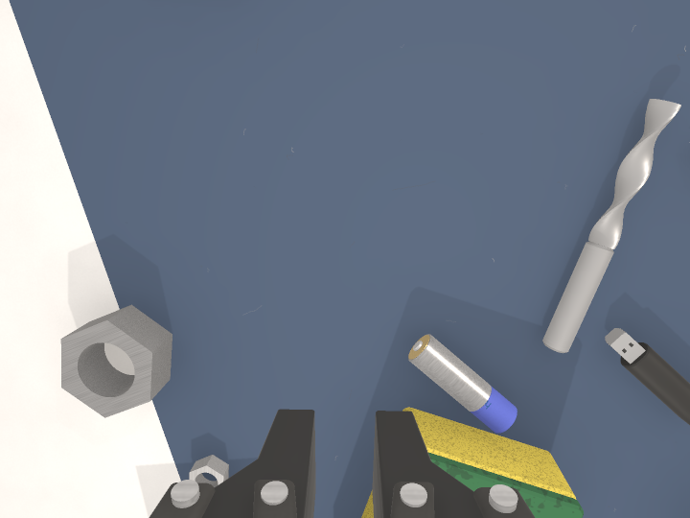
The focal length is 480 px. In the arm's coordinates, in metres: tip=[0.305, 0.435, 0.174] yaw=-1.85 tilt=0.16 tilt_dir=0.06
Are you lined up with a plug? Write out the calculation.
Plug: pixel (653, 372)
Going straight down, the gripper lands at: (359, 308)
Gap right in the image ~ 0.119 m
Gap up in the image ~ -0.020 m
Image right, in the arm's axes = (cos(yaw), sin(yaw)) = (cos(-1.85), sin(-1.85)) = (-0.276, -0.961)
Image up, in the arm's axes = (-sin(yaw), cos(yaw)) = (0.961, -0.276)
Move = gap right * image right + gap up * image up = 0.119 * (-0.276, -0.961) + (-0.020) * (0.961, -0.276) = (-0.052, -0.109) m
Target = tip + move = (0.305, 0.435) + (-0.052, -0.109) = (0.253, 0.326) m
Length of the move = sqrt((-0.052)**2 + (-0.109)**2) = 0.121 m
Lined up (within 0.02 m)? 0.121 >= 0.02, so no
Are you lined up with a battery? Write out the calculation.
Battery: pixel (463, 384)
Going straight down, the gripper lands at: (359, 308)
Gap right in the image ~ 0.043 m
Gap up in the image ~ -0.027 m
Image right, in the arm's axes = (cos(yaw), sin(yaw)) = (cos(-1.85), sin(-1.85)) = (-0.276, -0.961)
Image up, in the arm's axes = (-sin(yaw), cos(yaw)) = (0.961, -0.276)
Move = gap right * image right + gap up * image up = 0.043 * (-0.276, -0.961) + (-0.027) * (0.961, -0.276) = (-0.038, -0.034) m
Target = tip + move = (0.305, 0.435) + (-0.038, -0.034) = (0.267, 0.401) m
Length of the move = sqrt((-0.038)**2 + (-0.034)**2) = 0.051 m
Lined up (within 0.02 m)? 0.051 >= 0.02, so no
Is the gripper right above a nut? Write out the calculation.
Nut: pixel (212, 468)
Going straight down, the gripper lands at: (359, 308)
Gap right in the image ~ -0.067 m
Gap up in the image ~ -0.076 m
Image right, in the arm's axes = (cos(yaw), sin(yaw)) = (cos(-1.85), sin(-1.85)) = (-0.276, -0.961)
Image up, in the arm's axes = (-sin(yaw), cos(yaw)) = (0.961, -0.276)
Move = gap right * image right + gap up * image up = -0.067 * (-0.276, -0.961) + (-0.076) * (0.961, -0.276) = (-0.055, 0.085) m
Target = tip + move = (0.305, 0.435) + (-0.055, 0.085) = (0.250, 0.520) m
Length of the move = sqrt((-0.055)**2 + 0.085**2) = 0.101 m
Lined up (within 0.02 m)? 0.101 >= 0.02, so no
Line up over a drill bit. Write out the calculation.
Drill bit: pixel (607, 231)
Going straight down, the gripper lands at: (359, 308)
Gap right in the image ~ 0.096 m
Gap up in the image ~ 0.037 m
Image right, in the arm's axes = (cos(yaw), sin(yaw)) = (cos(-1.85), sin(-1.85)) = (-0.276, -0.961)
Image up, in the arm's axes = (-sin(yaw), cos(yaw)) = (0.961, -0.276)
Move = gap right * image right + gap up * image up = 0.096 * (-0.276, -0.961) + 0.037 * (0.961, -0.276) = (0.009, -0.102) m
Target = tip + move = (0.305, 0.435) + (0.009, -0.102) = (0.314, 0.333) m
Length of the move = sqrt(0.009**2 + (-0.102)**2) = 0.102 m
Already lined up (within 0.02 m)? 0.102 >= 0.02, so no
